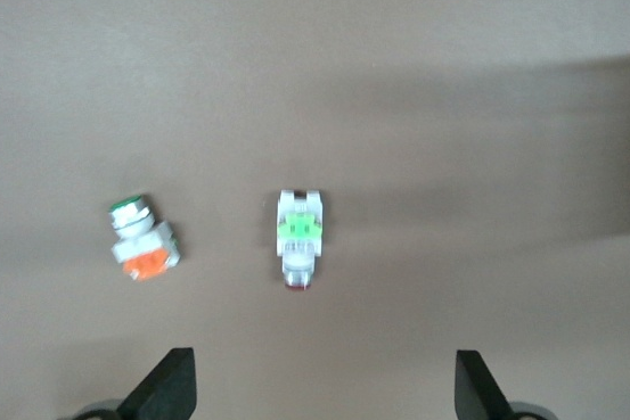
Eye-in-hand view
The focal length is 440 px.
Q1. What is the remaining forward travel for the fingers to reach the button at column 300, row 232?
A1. 20.3 cm

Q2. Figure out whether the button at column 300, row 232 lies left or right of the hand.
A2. left

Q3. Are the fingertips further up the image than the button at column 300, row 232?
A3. no

